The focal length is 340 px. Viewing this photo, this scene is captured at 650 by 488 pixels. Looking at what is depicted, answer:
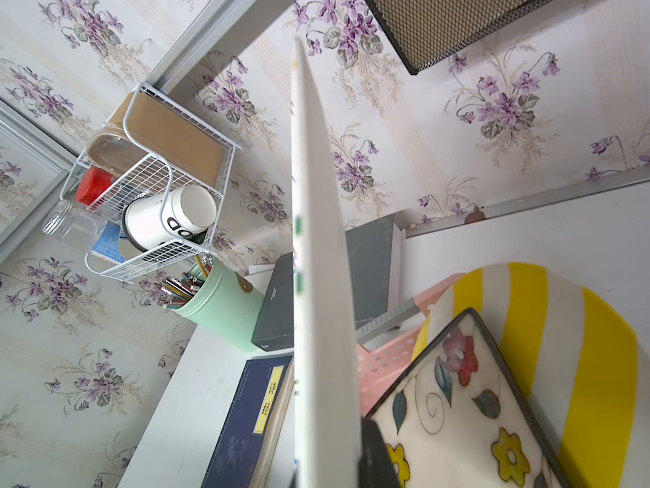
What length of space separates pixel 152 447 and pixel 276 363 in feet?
1.119

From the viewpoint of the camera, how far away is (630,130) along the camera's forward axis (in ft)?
1.234

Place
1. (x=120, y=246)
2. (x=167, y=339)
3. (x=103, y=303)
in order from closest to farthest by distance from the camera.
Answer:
(x=120, y=246), (x=103, y=303), (x=167, y=339)

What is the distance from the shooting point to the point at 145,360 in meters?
0.804

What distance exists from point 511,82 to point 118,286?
83.9 cm

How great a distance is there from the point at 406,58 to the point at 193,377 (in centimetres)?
68.9

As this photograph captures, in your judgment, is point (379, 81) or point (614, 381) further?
point (379, 81)

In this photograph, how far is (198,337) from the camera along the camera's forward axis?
2.673 ft

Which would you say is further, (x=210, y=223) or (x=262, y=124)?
(x=262, y=124)

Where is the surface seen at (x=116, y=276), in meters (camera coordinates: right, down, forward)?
(-0.398, 0.058, 0.662)

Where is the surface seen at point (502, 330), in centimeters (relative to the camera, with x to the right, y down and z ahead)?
(14.7, 6.6, 27.3)

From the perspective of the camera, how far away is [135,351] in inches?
31.15

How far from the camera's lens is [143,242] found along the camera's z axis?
1.681ft

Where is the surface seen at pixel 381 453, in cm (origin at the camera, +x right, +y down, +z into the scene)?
(1.4, 4.6, 7.9)

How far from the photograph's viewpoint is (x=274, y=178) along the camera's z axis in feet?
2.051

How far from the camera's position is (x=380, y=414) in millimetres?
378

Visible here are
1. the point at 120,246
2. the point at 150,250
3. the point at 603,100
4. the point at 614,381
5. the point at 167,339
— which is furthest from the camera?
the point at 167,339

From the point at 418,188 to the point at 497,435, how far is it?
14.06 inches

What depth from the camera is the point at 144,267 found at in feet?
1.946

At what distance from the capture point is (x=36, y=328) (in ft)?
2.208

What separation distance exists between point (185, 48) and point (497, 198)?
466 mm

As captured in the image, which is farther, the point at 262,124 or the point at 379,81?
the point at 262,124

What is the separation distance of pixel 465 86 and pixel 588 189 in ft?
0.662
